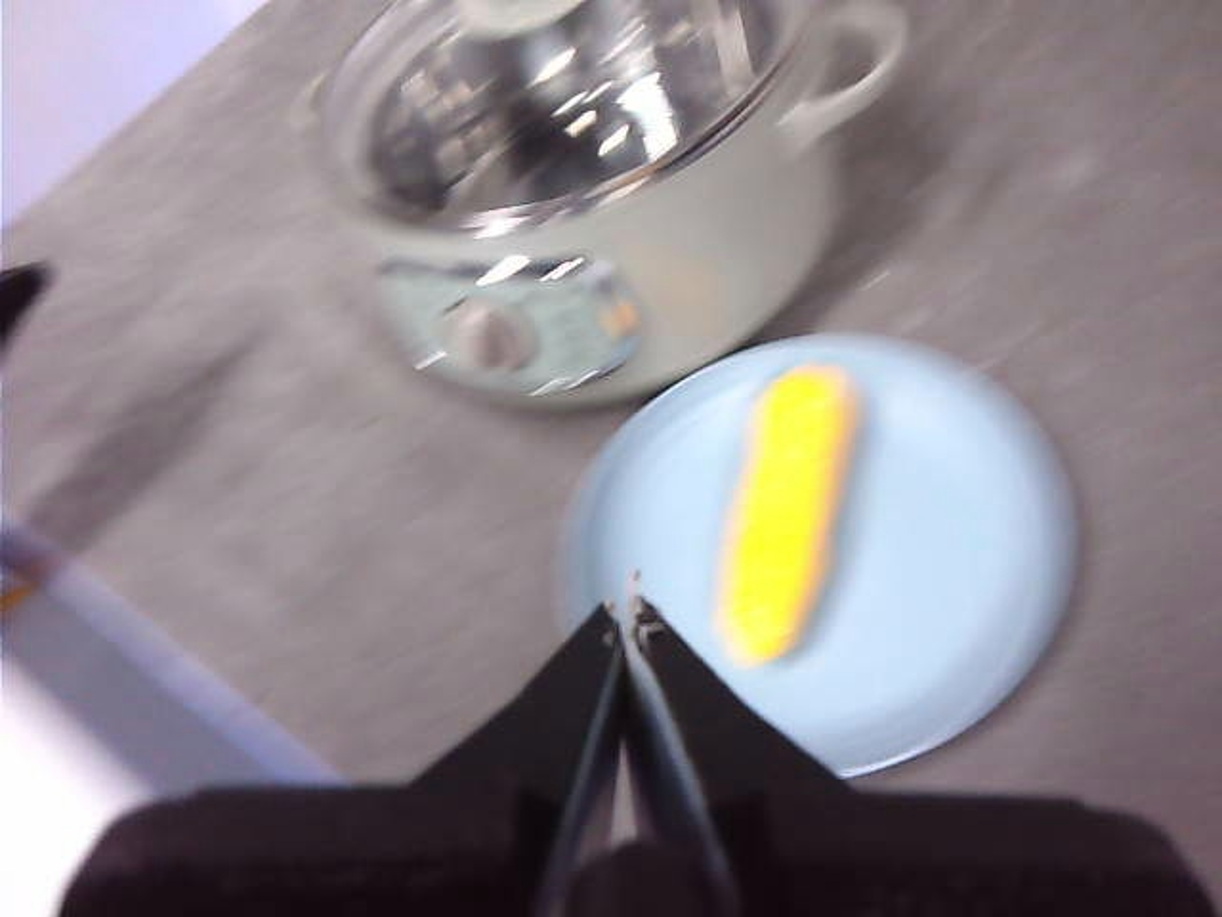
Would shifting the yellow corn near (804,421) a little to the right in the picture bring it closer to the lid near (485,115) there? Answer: no
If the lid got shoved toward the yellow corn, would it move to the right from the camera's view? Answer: yes
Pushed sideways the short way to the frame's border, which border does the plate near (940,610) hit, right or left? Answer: right
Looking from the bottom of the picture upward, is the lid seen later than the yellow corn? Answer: yes
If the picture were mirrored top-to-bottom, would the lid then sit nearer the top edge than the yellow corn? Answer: no
